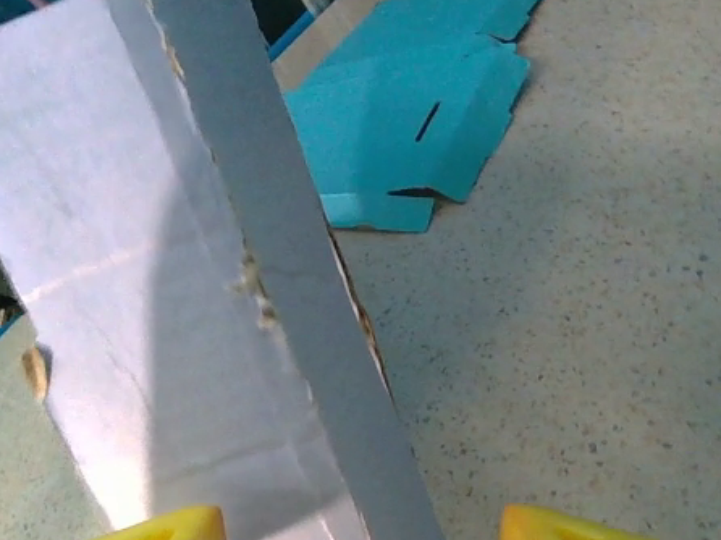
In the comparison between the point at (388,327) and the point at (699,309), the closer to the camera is the point at (699,309).
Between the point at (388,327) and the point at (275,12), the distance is 61.9cm.
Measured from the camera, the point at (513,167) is 41.0cm away.
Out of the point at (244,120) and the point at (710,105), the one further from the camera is the point at (710,105).
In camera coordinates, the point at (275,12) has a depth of 85.0cm.
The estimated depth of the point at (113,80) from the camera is 9.2cm.
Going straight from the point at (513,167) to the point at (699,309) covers 16.4cm.
